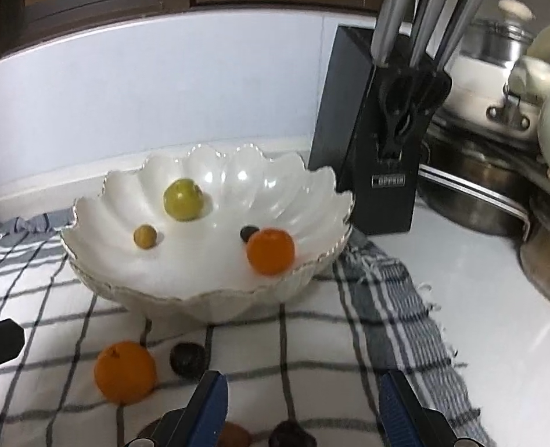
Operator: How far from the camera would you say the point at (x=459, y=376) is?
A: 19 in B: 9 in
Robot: B
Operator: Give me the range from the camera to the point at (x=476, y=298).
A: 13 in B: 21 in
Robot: A
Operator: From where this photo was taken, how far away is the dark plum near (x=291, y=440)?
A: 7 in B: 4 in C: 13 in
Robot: A
